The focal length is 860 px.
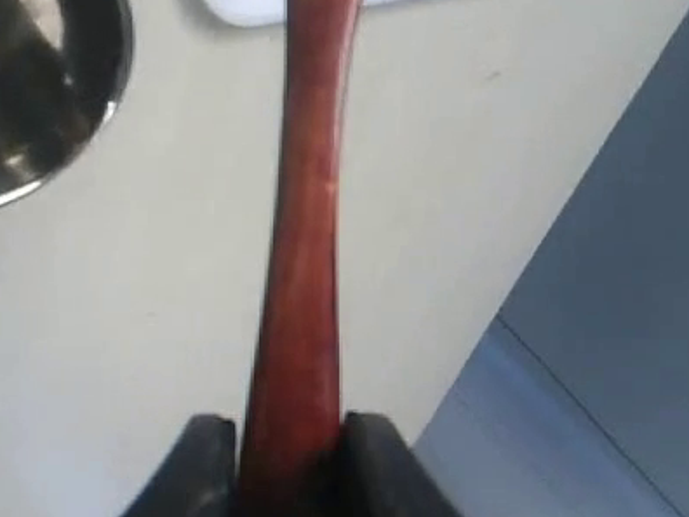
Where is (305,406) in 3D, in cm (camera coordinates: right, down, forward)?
(-0.5, 1.8, 10.4)

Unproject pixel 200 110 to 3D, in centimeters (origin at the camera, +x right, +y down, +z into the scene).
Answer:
(-5.3, -5.5, 31.3)

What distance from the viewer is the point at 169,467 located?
0.319 feet

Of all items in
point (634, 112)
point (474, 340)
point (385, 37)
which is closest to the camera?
point (385, 37)

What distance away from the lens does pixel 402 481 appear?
0.097 m

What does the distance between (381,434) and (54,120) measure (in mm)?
111

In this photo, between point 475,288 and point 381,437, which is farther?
point 475,288

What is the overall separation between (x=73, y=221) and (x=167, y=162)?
0.041m

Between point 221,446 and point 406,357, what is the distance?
52.6 cm

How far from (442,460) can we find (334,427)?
38.32 inches

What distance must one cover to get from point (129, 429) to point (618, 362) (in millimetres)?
661

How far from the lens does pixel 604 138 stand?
58.4cm

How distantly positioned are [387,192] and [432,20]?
10.1 cm

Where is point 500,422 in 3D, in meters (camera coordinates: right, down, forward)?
(0.188, 0.198, 1.056)

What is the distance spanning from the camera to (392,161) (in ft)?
1.402

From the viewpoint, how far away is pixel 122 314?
0.366 meters

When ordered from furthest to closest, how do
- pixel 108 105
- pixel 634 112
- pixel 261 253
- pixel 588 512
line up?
pixel 588 512, pixel 634 112, pixel 261 253, pixel 108 105

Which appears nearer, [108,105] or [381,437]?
[381,437]

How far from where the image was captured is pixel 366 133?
0.394 metres

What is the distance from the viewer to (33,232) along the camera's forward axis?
0.982ft

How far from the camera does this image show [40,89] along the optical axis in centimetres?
18.1

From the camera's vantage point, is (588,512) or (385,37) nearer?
(385,37)

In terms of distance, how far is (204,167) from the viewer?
336mm
